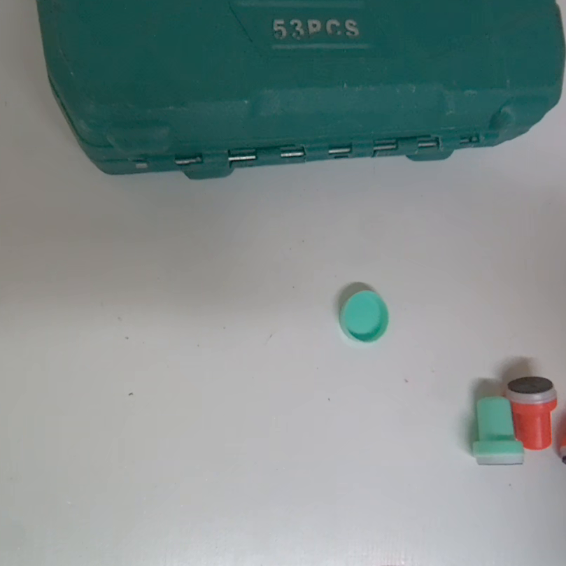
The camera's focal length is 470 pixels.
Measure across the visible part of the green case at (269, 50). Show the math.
Actual size ~ 23.8 cm
Opposite edges: (45, 50), (564, 50)
Apparent size = 564 - 45 = 519 px
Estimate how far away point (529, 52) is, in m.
0.228
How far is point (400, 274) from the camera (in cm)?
26.8
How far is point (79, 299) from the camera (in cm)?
22.7
